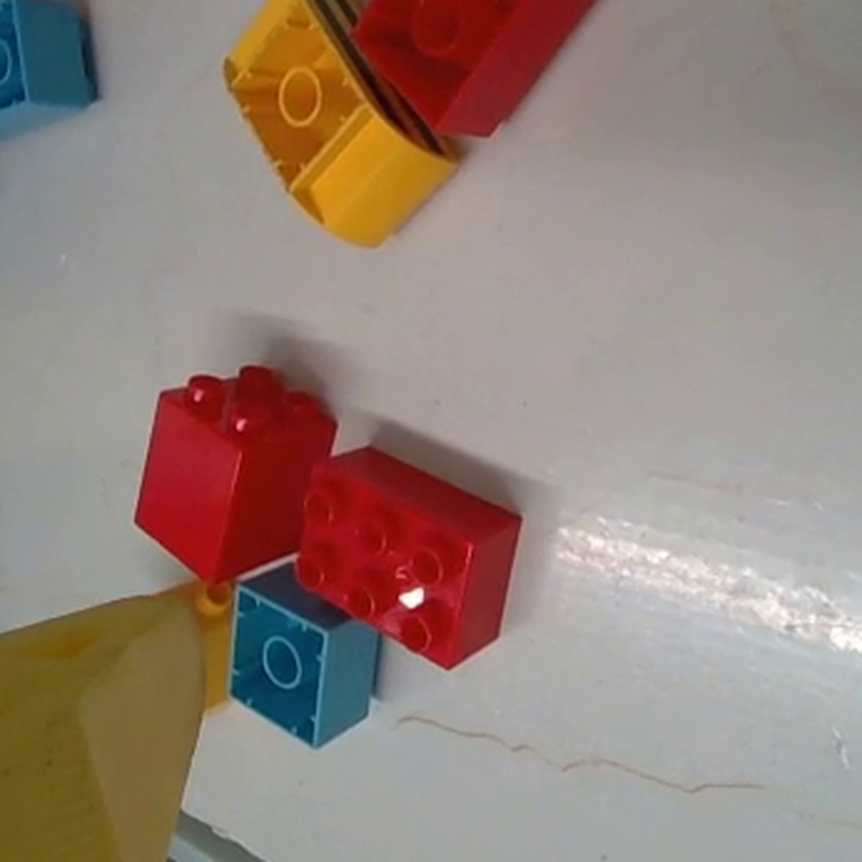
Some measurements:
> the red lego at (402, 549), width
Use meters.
roughly 0.035 meters
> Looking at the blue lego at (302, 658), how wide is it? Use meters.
My estimate is 0.042 meters.
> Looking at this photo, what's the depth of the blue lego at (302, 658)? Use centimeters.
Somewhere near 23.5 centimeters.
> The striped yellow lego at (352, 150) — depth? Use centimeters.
21.4 centimeters from the camera.
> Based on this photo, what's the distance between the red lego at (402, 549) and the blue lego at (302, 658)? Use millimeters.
Somewhere around 44 millimeters.
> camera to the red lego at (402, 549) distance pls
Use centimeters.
21.7 centimeters, roughly.
